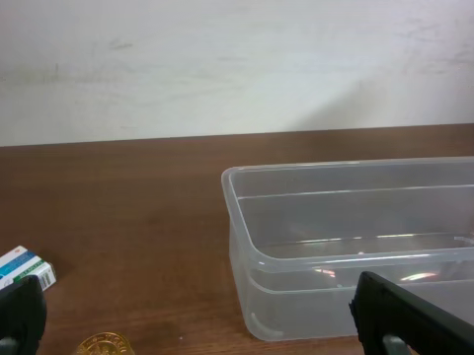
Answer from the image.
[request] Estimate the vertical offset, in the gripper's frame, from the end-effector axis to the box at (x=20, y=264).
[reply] down by 13.4 cm
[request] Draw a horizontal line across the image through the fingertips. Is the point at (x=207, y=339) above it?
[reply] no
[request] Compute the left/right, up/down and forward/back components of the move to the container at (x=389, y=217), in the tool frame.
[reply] right by 20.8 cm, down by 12.3 cm, forward by 22.9 cm
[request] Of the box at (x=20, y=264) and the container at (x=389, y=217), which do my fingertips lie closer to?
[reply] box
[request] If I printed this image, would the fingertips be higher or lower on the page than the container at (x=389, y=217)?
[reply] lower
